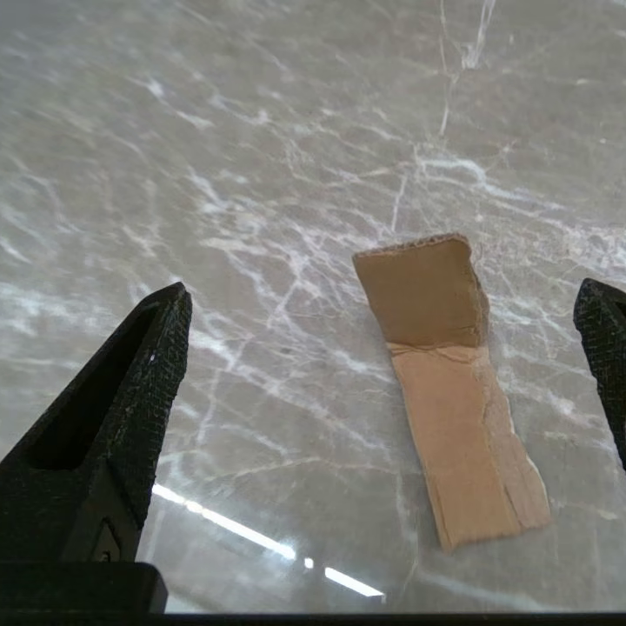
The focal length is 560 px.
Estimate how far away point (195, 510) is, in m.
0.222
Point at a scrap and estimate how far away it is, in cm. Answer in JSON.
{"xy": [452, 390], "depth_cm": 23.4}
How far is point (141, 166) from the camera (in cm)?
31.6
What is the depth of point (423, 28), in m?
0.337
